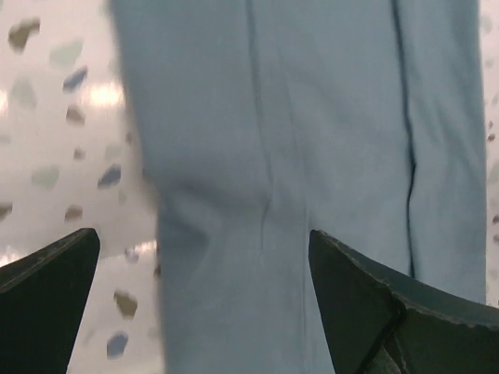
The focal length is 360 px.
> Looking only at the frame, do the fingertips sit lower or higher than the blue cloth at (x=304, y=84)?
The fingertips are lower in the frame.
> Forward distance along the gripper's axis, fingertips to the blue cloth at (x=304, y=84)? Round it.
0.14 m along the approach axis.
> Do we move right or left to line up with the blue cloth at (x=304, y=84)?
Right!
